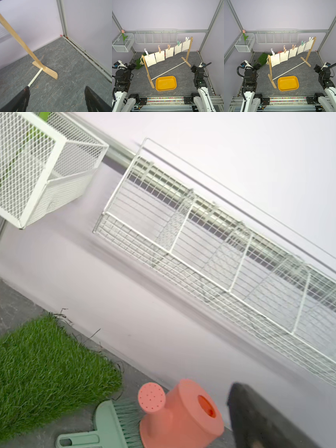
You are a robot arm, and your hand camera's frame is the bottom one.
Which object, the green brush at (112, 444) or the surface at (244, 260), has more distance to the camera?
The surface at (244, 260)

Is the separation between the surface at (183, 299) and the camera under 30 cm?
No

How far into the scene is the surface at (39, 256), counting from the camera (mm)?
592 mm

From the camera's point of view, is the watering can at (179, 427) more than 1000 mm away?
No

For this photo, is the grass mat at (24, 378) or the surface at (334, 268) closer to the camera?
The grass mat at (24, 378)

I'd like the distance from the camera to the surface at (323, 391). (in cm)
76.7 cm

